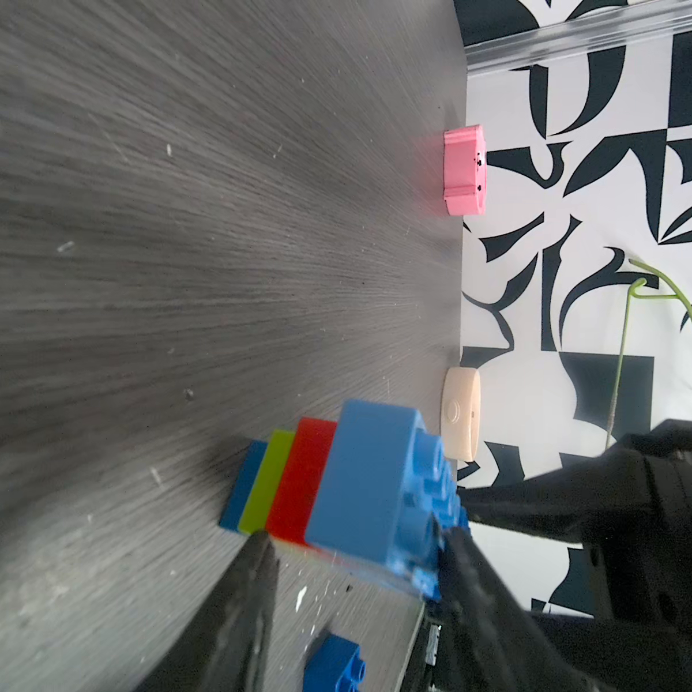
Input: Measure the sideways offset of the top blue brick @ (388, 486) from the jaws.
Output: Estimate: 0.9 centimeters to the right.
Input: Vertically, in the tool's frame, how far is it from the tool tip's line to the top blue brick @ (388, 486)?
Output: Looks like 1.8 centimeters up.
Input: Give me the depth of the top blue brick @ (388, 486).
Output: Around 8.9 centimeters.
